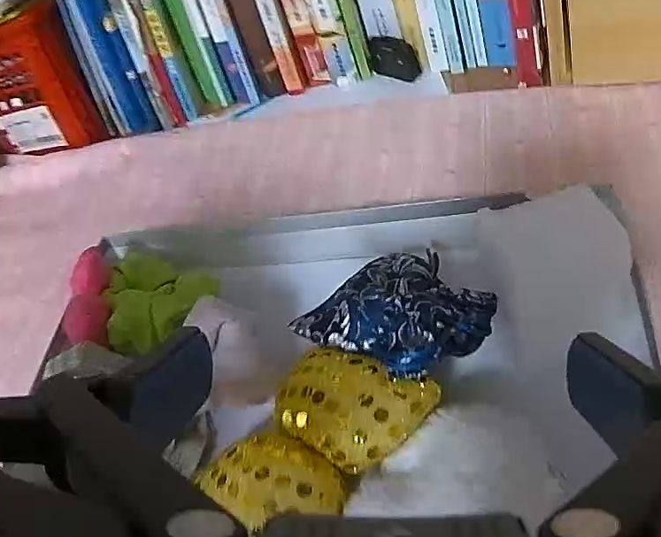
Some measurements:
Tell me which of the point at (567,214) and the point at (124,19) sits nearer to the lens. The point at (567,214)
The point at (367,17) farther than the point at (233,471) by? 21.7 cm
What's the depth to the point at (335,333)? 28.8 cm
